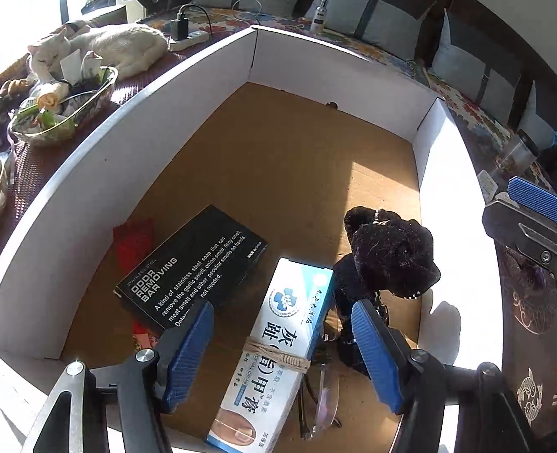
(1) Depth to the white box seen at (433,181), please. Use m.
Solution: Estimated at 0.28 m.
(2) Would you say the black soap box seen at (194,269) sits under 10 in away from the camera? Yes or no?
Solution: yes
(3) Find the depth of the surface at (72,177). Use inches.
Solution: It's 5 in away.
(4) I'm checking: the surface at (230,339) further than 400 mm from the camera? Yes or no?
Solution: no
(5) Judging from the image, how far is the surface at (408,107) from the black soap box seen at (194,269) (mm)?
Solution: Estimated: 373 mm.
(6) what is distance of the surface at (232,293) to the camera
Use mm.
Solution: Maybe 157 mm.
